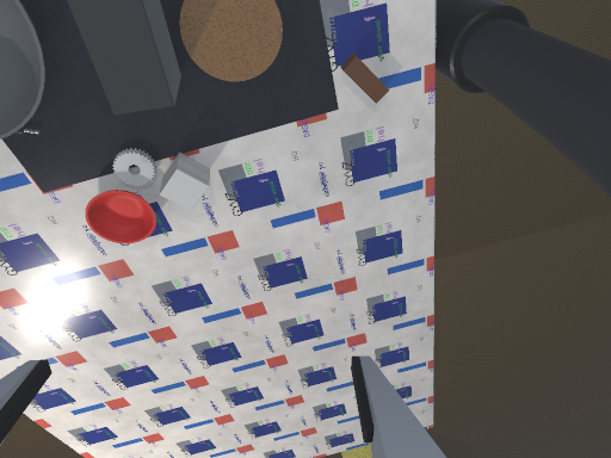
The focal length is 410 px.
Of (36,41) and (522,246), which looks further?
(522,246)

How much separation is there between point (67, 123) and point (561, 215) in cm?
171.1

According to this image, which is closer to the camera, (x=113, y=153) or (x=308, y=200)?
(x=113, y=153)

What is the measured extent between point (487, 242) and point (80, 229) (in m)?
1.50

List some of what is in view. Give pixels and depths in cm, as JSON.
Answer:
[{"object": "coaster", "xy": [232, 36], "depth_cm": 39.9}, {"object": "block", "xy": [130, 51], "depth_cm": 32.2}, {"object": "bowl", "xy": [121, 216], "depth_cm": 50.4}, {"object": "gear", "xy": [137, 160], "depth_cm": 45.6}]

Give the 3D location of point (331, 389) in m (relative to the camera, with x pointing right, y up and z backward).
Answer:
(0.053, -0.334, -0.848)

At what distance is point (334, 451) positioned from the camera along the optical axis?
3.405ft

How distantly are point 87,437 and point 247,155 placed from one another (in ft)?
2.28

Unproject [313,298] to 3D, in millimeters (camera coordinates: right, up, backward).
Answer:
(13, -114, -664)

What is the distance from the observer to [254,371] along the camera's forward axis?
0.76 meters

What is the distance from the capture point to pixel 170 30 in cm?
39.1

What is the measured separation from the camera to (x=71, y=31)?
0.38 meters

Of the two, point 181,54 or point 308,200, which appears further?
point 308,200

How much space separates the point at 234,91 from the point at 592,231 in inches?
70.27

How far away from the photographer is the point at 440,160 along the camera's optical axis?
4.393ft

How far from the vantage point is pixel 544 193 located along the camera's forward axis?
4.950ft

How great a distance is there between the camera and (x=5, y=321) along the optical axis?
0.58 metres

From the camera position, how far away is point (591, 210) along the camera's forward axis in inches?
63.21
